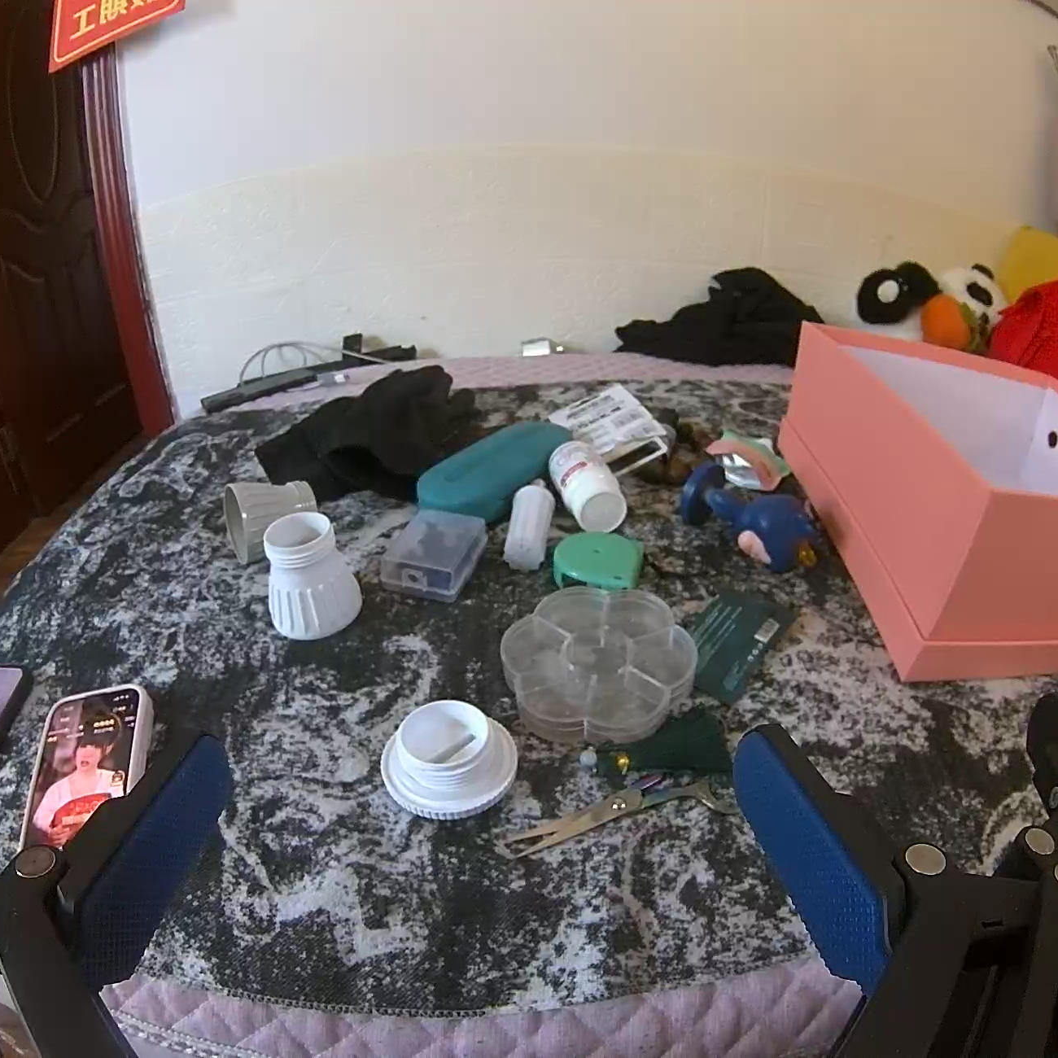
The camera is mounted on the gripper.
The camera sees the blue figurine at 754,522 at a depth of 12.7 in.
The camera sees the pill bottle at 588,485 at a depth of 15.1 in.
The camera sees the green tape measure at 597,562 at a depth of 13.2 in.
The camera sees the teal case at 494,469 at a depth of 16.3 in.
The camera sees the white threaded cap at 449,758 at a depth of 9.1 in.
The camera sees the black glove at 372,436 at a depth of 16.5 in.
